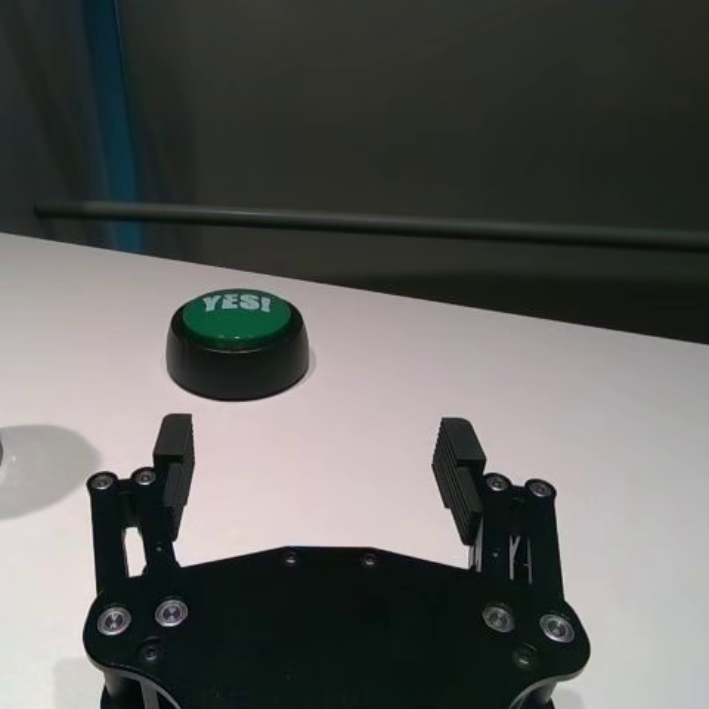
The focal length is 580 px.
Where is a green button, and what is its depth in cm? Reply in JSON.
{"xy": [225, 318], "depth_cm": 33.4}
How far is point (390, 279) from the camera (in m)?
0.800
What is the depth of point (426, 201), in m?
0.706
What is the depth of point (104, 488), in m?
0.139
